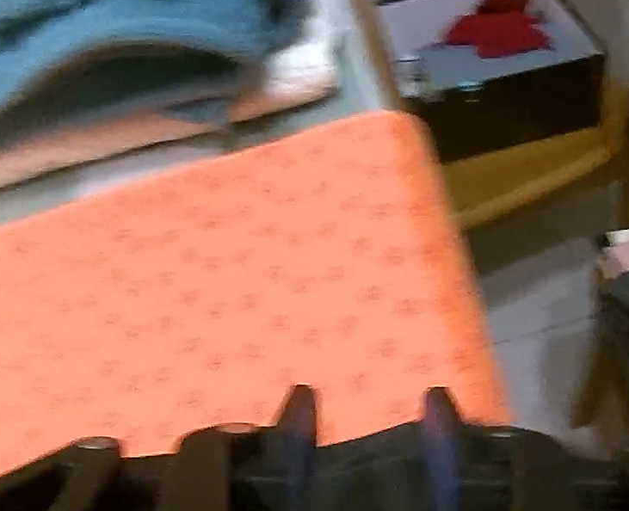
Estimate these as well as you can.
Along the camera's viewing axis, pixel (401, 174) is 13 in out.
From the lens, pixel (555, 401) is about 40 in away.
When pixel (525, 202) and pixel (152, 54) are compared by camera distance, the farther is pixel (525, 202).
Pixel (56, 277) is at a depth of 14 in.
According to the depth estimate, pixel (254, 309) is 12 in from the camera.
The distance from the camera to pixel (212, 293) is 12 in.
